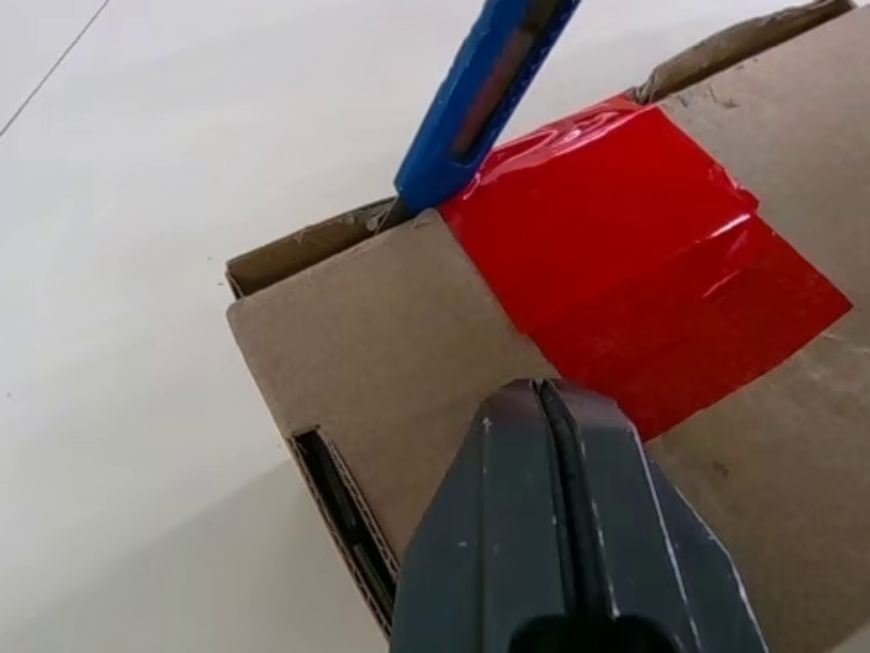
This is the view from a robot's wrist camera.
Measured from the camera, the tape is 116 mm away.
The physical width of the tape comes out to 57 mm.
